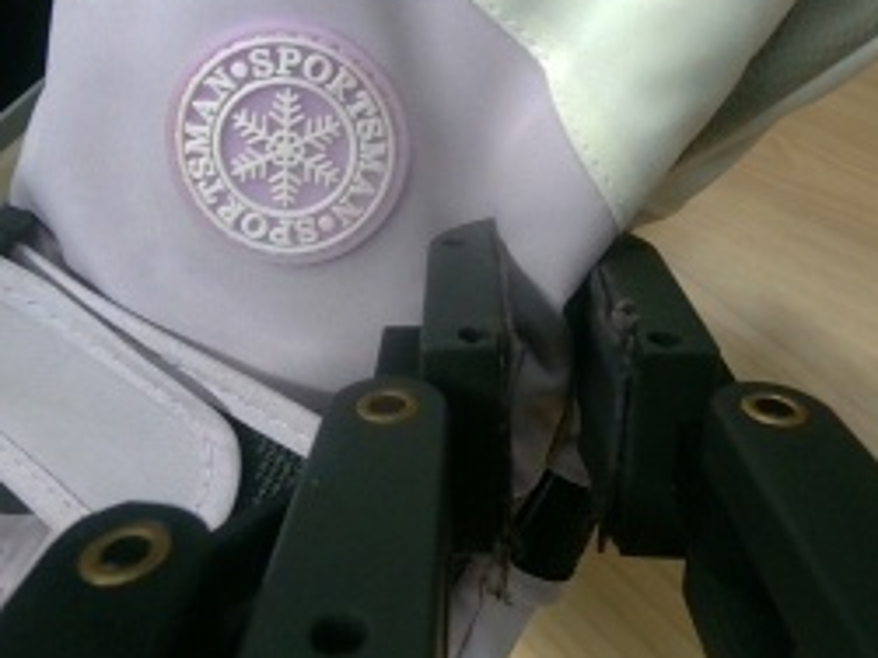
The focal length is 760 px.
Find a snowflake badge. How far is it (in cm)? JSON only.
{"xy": [288, 145], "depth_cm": 9.6}
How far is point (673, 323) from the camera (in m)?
0.08
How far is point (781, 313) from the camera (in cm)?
26.8
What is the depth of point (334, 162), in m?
0.10
